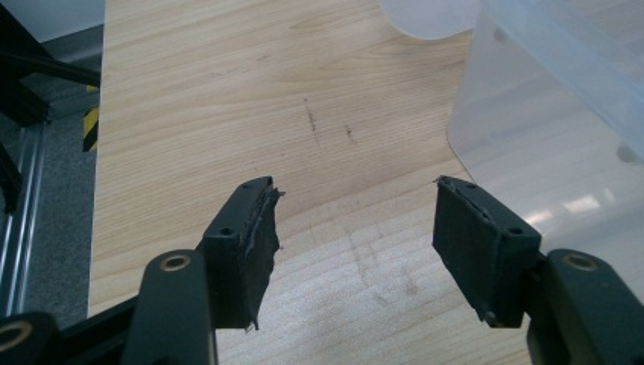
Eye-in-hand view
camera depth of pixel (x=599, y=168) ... 106 mm
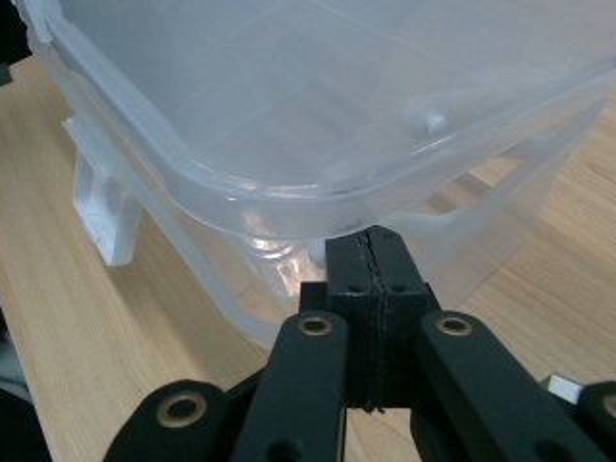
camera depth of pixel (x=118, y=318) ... 262 mm
